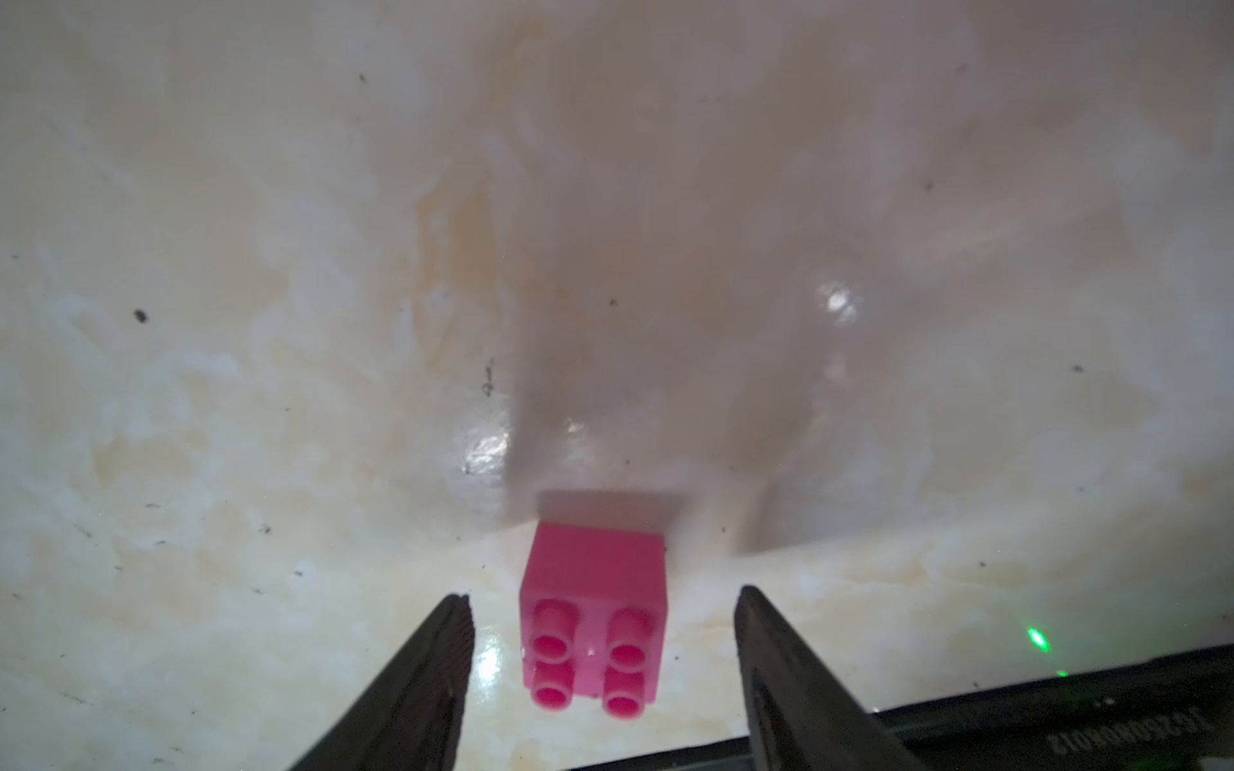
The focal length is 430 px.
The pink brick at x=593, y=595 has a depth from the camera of 97 mm.
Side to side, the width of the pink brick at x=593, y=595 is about 33 mm.
